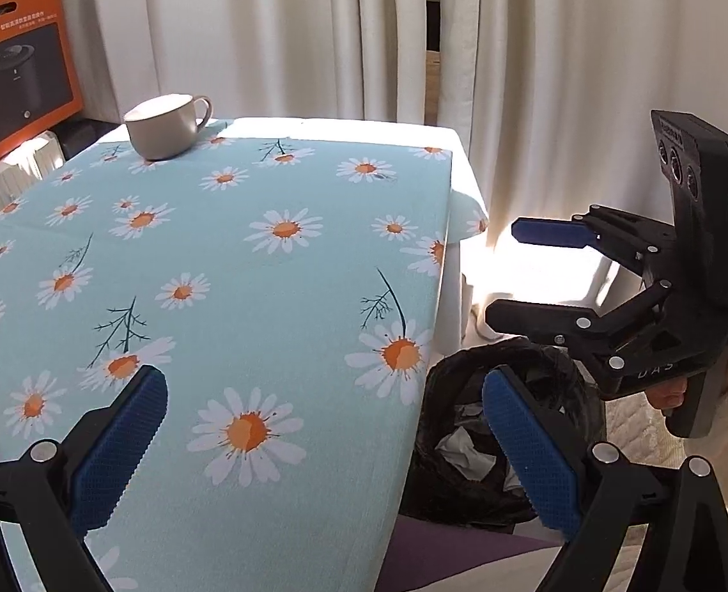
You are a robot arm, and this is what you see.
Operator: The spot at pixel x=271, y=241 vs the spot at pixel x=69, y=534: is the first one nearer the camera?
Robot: no
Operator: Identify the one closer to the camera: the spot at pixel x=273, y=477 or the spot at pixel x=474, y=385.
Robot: the spot at pixel x=273, y=477
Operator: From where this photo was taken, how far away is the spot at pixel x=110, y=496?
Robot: around 70mm
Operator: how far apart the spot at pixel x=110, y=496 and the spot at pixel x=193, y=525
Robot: around 110mm
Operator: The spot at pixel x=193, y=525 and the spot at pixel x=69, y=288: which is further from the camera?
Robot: the spot at pixel x=69, y=288
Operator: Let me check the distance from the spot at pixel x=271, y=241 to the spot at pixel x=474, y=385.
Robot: around 424mm
